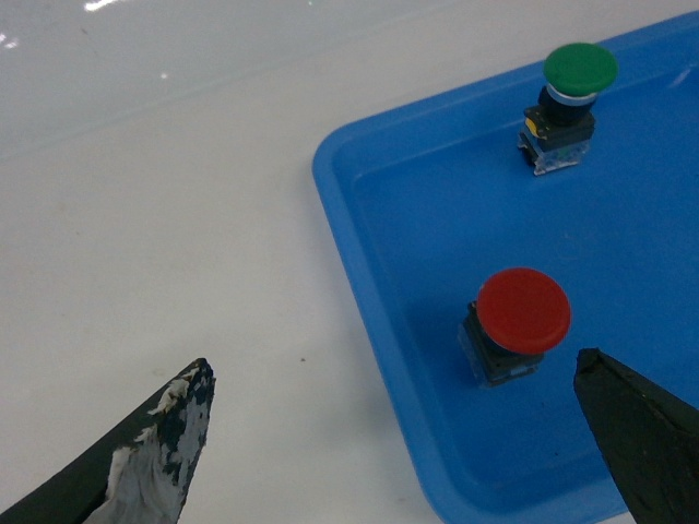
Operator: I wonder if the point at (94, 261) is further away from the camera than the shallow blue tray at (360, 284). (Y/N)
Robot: Y
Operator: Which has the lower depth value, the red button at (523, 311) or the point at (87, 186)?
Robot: red button at (523, 311)
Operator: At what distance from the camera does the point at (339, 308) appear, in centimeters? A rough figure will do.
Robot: 28
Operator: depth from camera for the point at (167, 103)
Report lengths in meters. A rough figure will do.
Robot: 0.40
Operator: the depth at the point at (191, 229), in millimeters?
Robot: 324
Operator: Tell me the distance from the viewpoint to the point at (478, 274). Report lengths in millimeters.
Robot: 276
